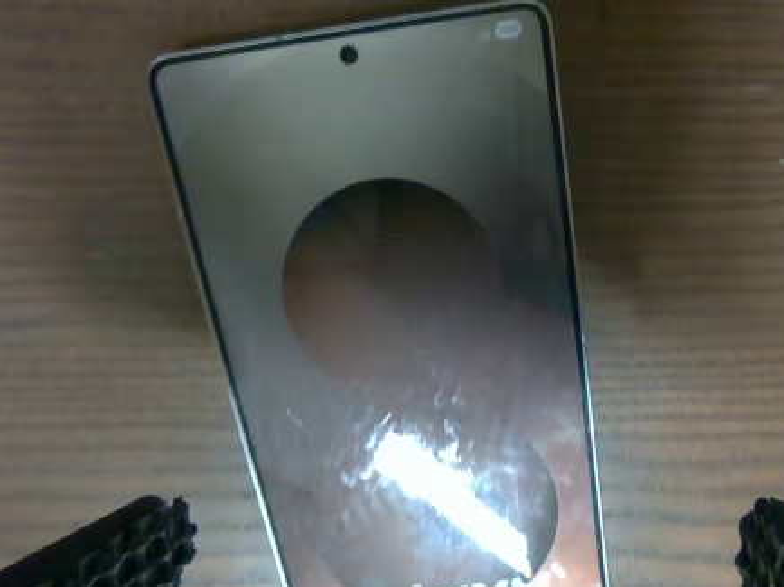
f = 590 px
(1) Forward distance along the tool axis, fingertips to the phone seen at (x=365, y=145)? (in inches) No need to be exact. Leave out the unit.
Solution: 2
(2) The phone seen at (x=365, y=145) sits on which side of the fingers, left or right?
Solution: left
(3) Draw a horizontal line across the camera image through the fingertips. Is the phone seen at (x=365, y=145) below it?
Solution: no
